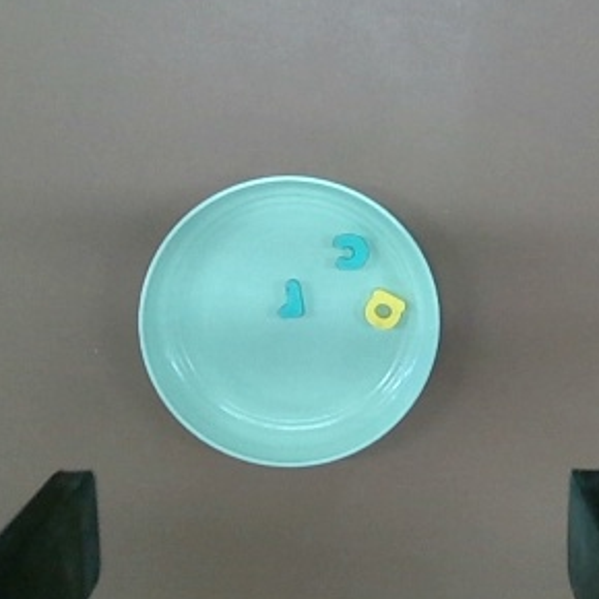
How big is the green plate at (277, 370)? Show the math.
Real size: about 19.6 cm
Opposite edges: (139, 321), (438, 321)
Size in the image = 438 - 139 = 299 px
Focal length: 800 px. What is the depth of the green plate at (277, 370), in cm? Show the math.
Distance = focal length * real size / size in the image = 800 * 19.6 / 299 = 52.4 cm
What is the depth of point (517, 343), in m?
0.562
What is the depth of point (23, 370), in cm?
54.5
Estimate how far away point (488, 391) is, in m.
0.565
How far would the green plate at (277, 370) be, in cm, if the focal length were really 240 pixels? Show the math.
Distance = focal length * real size / size in the image = 240 * 19.6 / 299 = 15.7 cm
